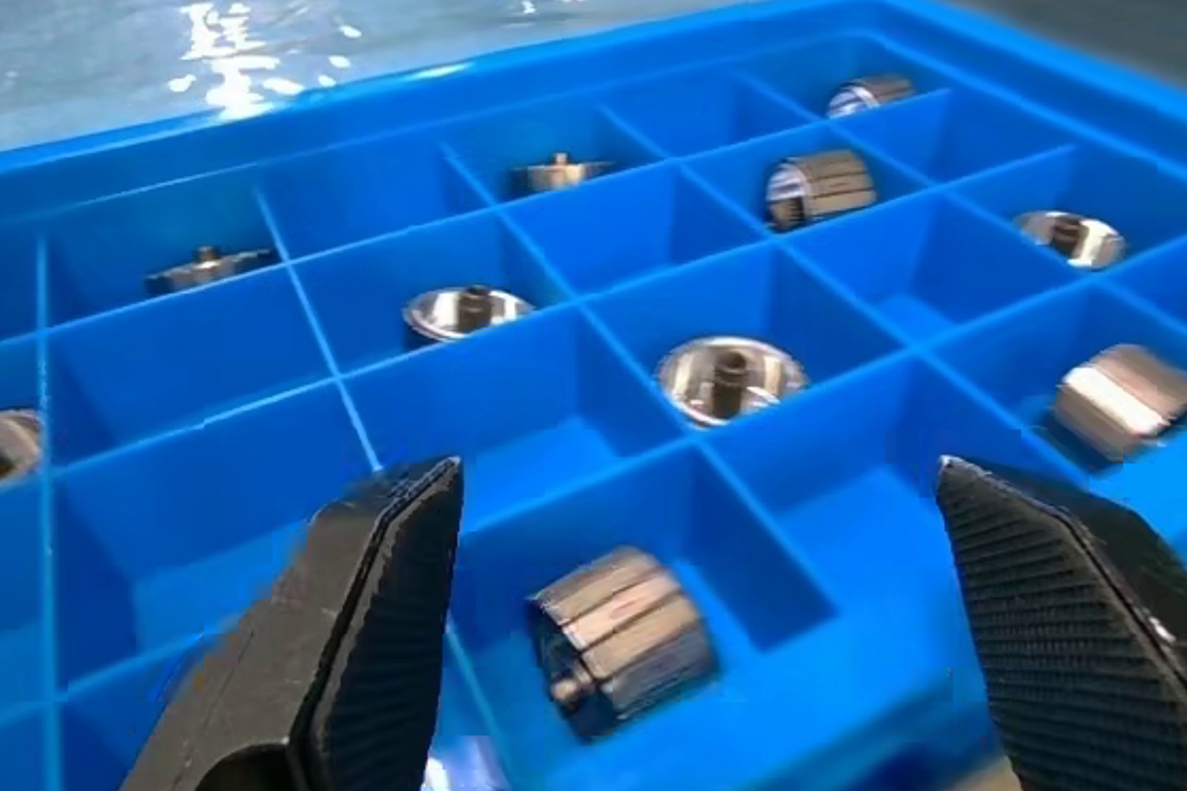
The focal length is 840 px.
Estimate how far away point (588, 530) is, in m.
0.158
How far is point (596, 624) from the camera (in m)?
0.138
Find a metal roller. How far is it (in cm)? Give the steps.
Position in the image: (620, 634)
Opposite edges: (545, 676), (689, 599)
Size in pixels = √((689 - 545)² + (676 - 599)²) = 163 px
Actual size ≈ 2.9 cm
Depth = focal length × actual size / size in pixels = 840 × 2.9 / 163 = 14.9 cm
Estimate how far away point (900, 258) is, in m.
0.235
